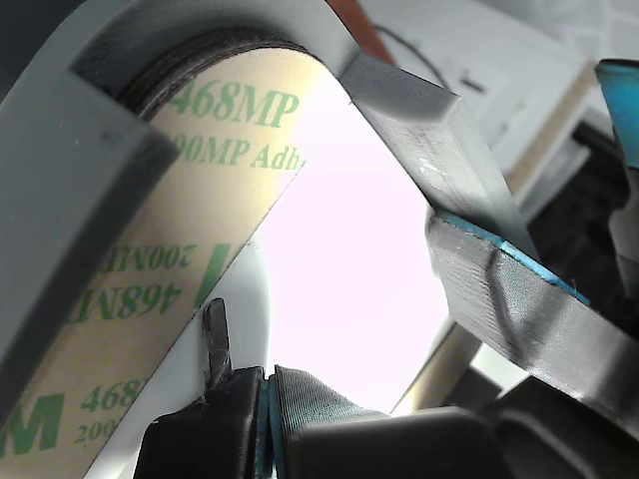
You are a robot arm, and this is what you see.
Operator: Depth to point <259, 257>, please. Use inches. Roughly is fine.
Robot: 4 inches
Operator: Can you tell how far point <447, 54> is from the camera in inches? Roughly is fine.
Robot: 73 inches
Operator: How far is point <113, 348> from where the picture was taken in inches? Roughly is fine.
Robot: 4 inches
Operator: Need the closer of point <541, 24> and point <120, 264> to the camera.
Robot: point <120, 264>
